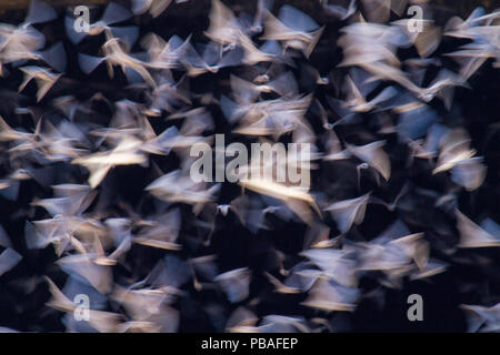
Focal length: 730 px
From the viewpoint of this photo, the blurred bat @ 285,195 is 1.85 m away.
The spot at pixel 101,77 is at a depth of 1.89 m.
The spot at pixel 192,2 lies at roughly 1.87 m from the camera.
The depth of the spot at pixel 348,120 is 1.85 m.
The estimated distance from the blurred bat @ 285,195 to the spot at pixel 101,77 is 0.57 m.
